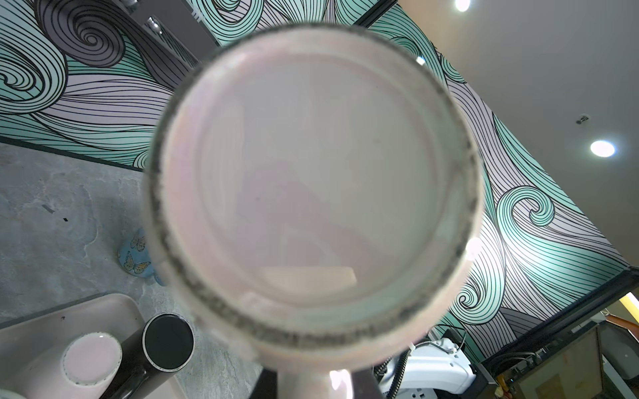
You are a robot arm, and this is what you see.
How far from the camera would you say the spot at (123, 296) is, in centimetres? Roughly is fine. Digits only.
39
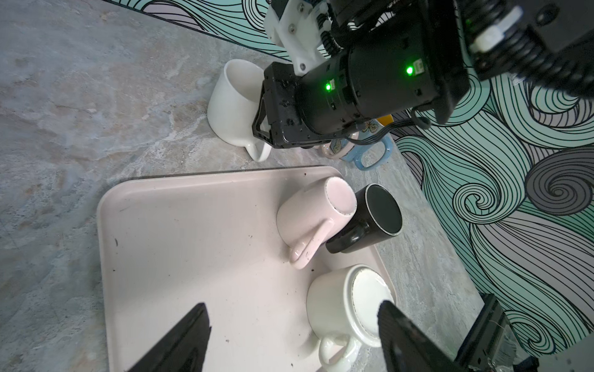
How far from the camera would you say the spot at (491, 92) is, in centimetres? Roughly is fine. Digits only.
55
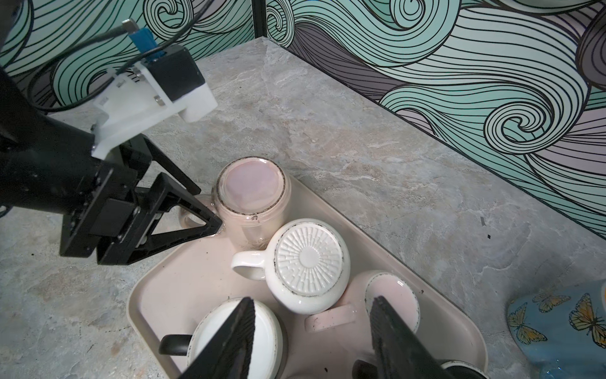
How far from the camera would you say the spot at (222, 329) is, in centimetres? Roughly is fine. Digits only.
7
